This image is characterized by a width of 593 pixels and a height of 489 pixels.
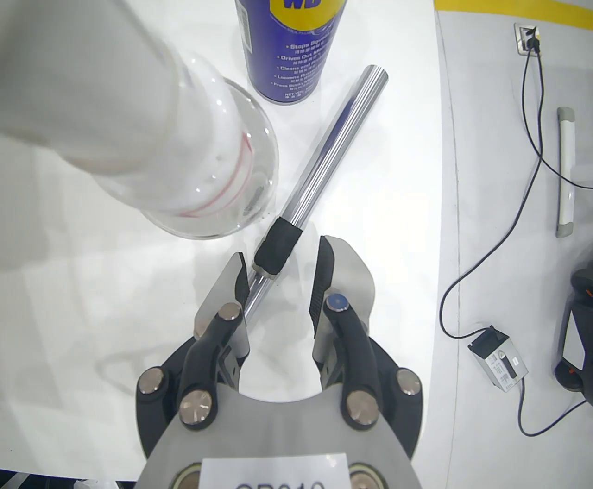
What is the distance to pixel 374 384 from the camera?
0.062 metres

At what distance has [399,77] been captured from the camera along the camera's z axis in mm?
141

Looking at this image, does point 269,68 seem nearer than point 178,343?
Yes

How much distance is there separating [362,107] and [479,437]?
4.857 ft

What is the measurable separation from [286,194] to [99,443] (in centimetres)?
26.0

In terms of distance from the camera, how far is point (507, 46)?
700mm

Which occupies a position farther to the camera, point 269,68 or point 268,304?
point 268,304

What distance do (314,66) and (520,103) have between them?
113.5cm

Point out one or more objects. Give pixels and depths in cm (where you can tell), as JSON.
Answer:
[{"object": "round glass flask", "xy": [213, 157]}, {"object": "power adapter", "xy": [498, 363], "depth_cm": 75.7}, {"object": "black band", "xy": [279, 246]}, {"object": "blue spray can", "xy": [289, 46], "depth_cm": 8.5}]

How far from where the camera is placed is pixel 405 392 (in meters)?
0.062

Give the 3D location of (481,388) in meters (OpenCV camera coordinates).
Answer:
(0.799, 0.606, 0.863)

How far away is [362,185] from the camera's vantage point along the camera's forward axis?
15.2 centimetres

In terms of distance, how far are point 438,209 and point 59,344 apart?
0.298m

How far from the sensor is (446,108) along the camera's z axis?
0.719 m

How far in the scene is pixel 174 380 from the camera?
0.069 metres

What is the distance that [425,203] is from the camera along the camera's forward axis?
156 millimetres

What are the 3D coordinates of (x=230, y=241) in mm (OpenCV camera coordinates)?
(-40, 0, 153)
